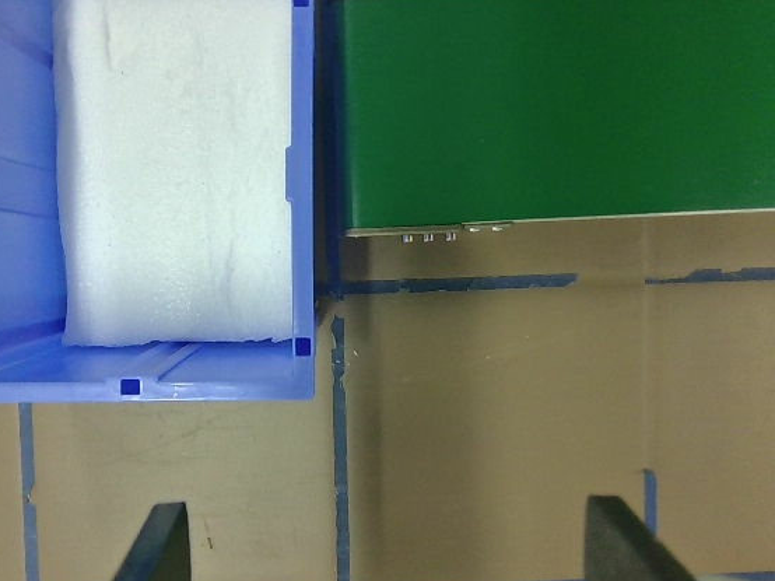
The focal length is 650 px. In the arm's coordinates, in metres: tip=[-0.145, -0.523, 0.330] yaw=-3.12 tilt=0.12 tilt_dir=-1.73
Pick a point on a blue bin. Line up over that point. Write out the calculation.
Blue bin: pixel (6, 279)
Going straight down, the gripper lands at: (342, 360)
Error right in the image ~ -0.207 m
Error up in the image ~ 0.065 m
Image right, in the arm's axes = (cos(yaw), sin(yaw)) = (cos(-3.12), sin(-3.12)) = (-1.000, -0.022)
Image up, in the arm's axes = (-sin(yaw), cos(yaw)) = (0.022, -1.000)
Move = error right * image right + error up * image up = -0.207 * (-1.000, -0.022) + 0.065 * (0.022, -1.000) = (0.208, -0.060) m
Target = tip + move = (-0.145, -0.523) + (0.208, -0.060) = (0.063, -0.583) m
Length of the move = sqrt(0.208**2 + (-0.060)**2) = 0.216 m
Lined up to begin with (within 0.02 m)? 0.216 >= 0.02, so no
